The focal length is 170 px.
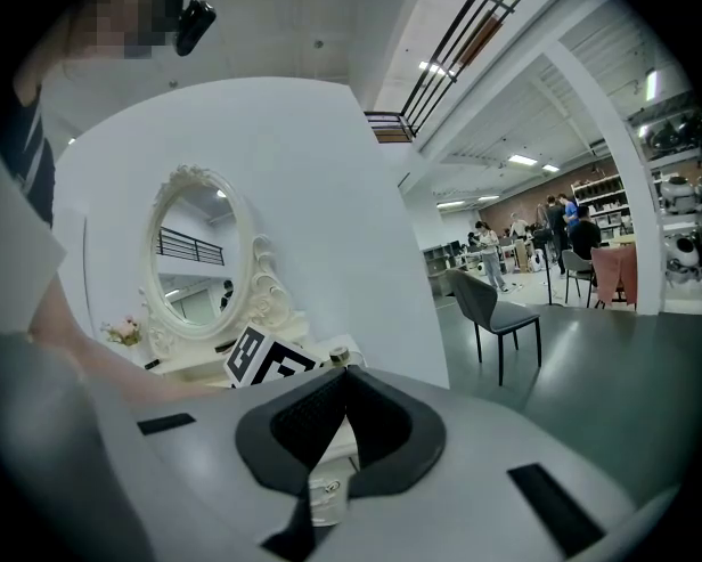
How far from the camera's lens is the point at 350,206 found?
0.635 metres

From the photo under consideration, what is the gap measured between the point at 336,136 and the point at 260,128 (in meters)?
0.348

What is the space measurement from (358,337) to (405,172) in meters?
3.245

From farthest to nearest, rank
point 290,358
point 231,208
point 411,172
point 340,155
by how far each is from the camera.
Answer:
point 411,172 → point 340,155 → point 231,208 → point 290,358

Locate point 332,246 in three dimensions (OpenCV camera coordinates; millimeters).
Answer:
(-68, -125, 617)

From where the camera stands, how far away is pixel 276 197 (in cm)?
57.7

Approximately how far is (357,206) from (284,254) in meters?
0.332

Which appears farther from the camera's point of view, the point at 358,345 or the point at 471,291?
the point at 471,291

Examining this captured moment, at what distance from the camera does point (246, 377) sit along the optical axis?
0.127 metres

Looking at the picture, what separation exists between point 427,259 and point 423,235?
540 mm

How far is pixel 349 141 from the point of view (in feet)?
2.106

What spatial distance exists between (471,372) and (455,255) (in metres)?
3.483

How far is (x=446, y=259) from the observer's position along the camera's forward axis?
369.7 centimetres

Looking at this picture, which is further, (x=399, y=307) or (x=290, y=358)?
(x=399, y=307)

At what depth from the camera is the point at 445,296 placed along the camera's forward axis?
11.741ft

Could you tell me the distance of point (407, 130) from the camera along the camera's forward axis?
240.2 centimetres

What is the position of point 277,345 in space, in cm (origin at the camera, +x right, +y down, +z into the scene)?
(-7.0, 6.2, 15.1)

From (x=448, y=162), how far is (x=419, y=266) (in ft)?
9.500

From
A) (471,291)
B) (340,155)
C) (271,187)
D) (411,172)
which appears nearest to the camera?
(271,187)

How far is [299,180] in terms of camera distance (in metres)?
0.595

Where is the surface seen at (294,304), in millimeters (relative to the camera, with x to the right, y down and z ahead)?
(-198, 85, 585)

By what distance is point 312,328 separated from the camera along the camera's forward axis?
596 millimetres
